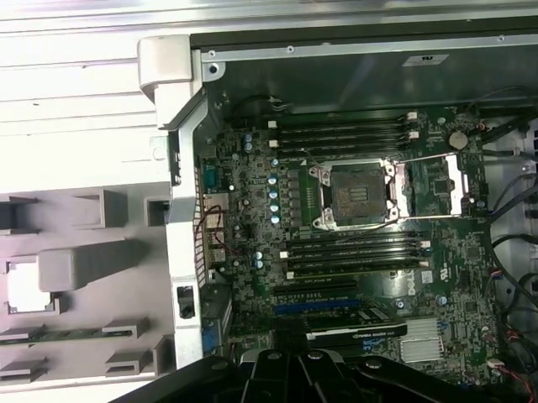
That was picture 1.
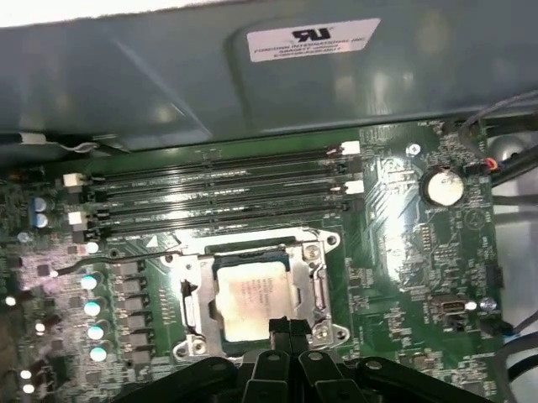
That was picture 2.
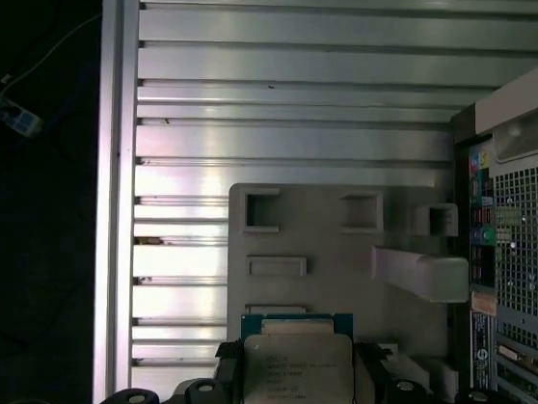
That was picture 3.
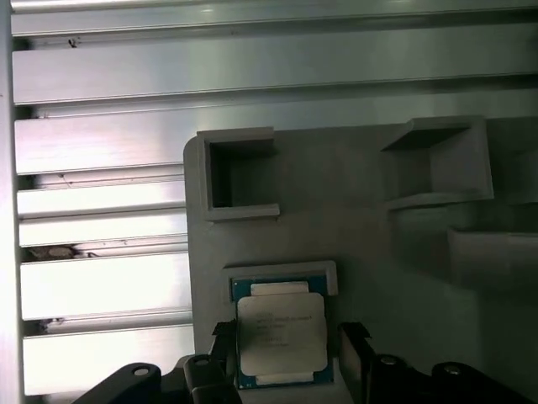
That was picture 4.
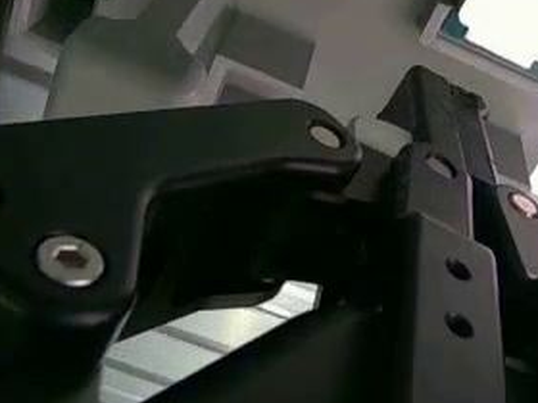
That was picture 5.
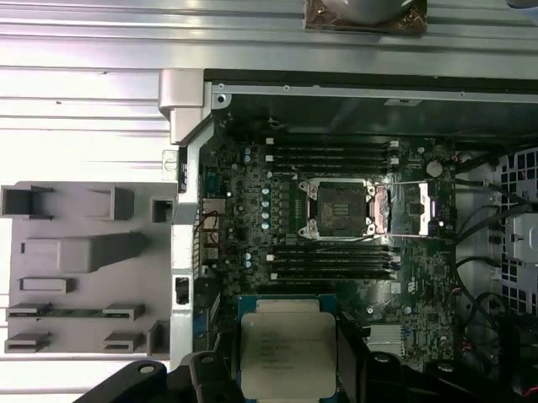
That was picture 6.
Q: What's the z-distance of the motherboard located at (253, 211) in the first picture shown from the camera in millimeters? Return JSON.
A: {"result_mm": 357}
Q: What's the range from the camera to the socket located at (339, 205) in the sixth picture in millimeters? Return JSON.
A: {"result_mm": 402}
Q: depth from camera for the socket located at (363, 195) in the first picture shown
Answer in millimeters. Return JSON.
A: {"result_mm": 358}
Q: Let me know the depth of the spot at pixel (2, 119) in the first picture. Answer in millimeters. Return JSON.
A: {"result_mm": 374}
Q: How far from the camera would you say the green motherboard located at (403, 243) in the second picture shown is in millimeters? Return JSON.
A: {"result_mm": 193}
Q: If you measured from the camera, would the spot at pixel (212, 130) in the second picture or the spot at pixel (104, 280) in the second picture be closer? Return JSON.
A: {"result": "spot at pixel (212, 130) in the second picture"}
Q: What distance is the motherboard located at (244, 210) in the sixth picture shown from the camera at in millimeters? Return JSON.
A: {"result_mm": 399}
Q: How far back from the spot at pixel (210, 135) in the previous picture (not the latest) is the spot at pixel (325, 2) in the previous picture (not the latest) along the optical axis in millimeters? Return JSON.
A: {"result_mm": 186}
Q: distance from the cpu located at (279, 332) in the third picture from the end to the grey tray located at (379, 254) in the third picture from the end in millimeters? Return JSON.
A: {"result_mm": 67}
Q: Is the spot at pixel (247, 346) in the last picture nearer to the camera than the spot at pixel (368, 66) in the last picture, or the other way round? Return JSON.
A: {"result": "spot at pixel (247, 346) in the last picture"}
